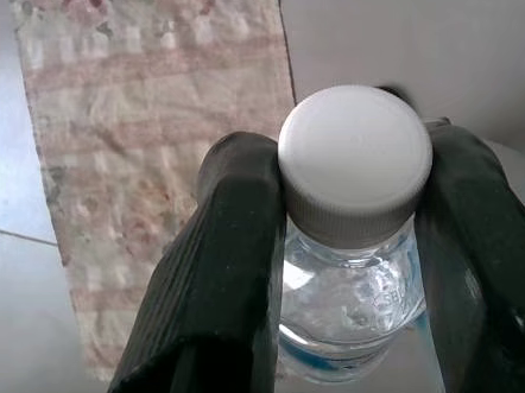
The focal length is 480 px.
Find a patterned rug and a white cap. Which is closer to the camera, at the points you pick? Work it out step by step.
Patterned rug: at (152, 49), depth: about 68.7 cm
White cap: at (353, 144), depth: about 8.4 cm
Depths: 8.4 < 68.7
Answer: white cap
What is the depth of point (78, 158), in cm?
73.1
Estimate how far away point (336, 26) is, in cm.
64.0
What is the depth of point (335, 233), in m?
0.085
